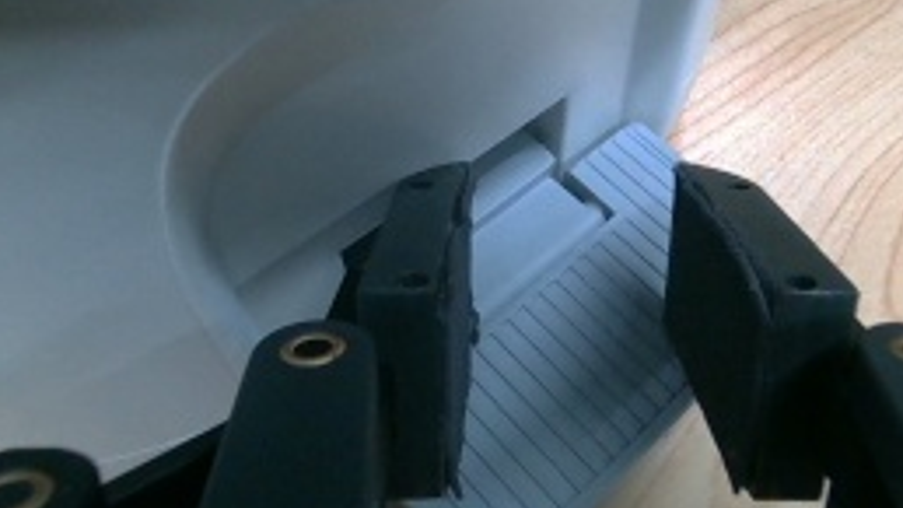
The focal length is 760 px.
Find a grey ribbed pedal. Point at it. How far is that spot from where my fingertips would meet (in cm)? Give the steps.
Where the fingertips would meet: pixel (562, 236), depth ≈ 11.4 cm
Grey ribbed pedal: pixel (582, 397), depth ≈ 9.5 cm
Forward = object depth - fingertip depth = 9.5 - 11.4 = -1.9 cm
Right of the fingertips ≈ 0.1 cm
Down from the fingertips ≈ 1.9 cm
Distance = √(forward² + right² + down²) = √((-1.9)² + 0.1² + 1.9²) = 2.7 cm
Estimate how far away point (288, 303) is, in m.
0.087
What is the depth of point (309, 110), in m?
0.070
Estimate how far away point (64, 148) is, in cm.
5.6
